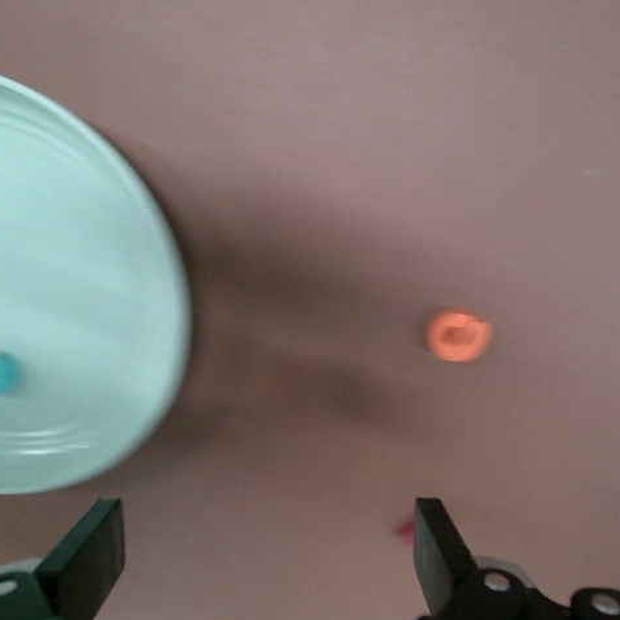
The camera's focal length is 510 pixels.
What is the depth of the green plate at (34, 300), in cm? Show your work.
True size ≈ 18.7 cm
Opposite edges: (35, 93), (35, 491)
Apparent size = 491 − 93 = 398 px
Distance from the camera = focal length × true size / apparent size = 510 × 18.7 / 398 = 24.0 cm
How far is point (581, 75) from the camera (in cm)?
21.7
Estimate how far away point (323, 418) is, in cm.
26.9
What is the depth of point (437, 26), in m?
0.211
